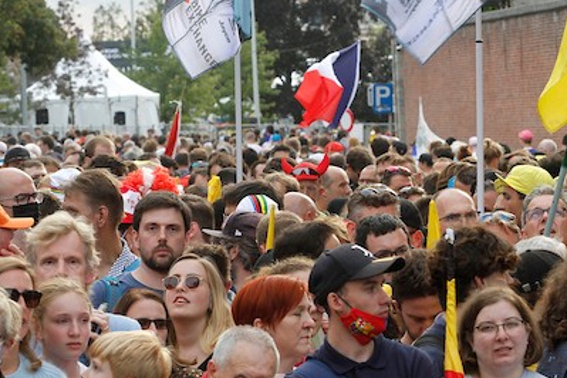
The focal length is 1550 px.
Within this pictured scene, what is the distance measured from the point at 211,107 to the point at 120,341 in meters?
67.8

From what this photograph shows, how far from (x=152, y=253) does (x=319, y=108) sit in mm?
13314

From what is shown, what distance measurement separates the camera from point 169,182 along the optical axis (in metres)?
11.7

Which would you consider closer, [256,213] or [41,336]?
[41,336]

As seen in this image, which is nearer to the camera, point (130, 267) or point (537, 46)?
point (130, 267)

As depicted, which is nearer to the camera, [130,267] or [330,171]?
[130,267]

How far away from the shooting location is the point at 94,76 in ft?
226

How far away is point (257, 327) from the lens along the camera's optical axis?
6.18 metres

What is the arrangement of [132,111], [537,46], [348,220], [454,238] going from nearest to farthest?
[454,238], [348,220], [537,46], [132,111]

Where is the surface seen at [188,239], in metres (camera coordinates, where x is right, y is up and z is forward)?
(-0.59, -0.31, 9.59)

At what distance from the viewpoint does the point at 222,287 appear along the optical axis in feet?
25.0

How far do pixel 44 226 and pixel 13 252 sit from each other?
21 centimetres

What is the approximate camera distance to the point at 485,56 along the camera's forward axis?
133 ft

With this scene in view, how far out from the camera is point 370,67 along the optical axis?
3012 inches

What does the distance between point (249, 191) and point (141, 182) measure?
0.85 metres

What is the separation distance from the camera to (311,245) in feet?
27.0

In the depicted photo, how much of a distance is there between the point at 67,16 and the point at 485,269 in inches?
2546

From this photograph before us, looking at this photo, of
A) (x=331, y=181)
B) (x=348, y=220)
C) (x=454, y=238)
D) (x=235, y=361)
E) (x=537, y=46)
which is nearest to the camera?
(x=235, y=361)

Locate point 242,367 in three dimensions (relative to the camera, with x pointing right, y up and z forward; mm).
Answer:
(-148, -643, 5592)

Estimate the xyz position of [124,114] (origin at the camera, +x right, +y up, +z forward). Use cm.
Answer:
(-667, 313, 6519)

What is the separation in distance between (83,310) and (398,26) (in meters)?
6.05

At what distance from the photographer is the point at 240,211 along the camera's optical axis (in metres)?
10.2

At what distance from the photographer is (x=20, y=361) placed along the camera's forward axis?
6.08 m
